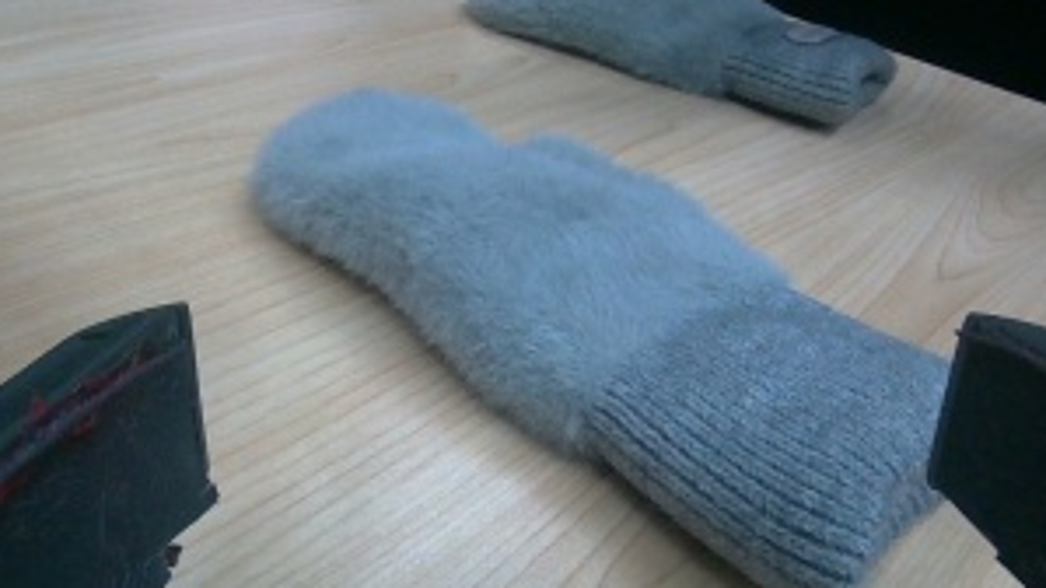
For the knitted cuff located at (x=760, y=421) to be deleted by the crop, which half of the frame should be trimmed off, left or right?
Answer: Right
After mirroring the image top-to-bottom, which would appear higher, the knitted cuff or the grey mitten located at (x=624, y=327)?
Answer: The knitted cuff
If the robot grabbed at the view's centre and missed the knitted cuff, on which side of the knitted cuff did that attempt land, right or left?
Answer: Left
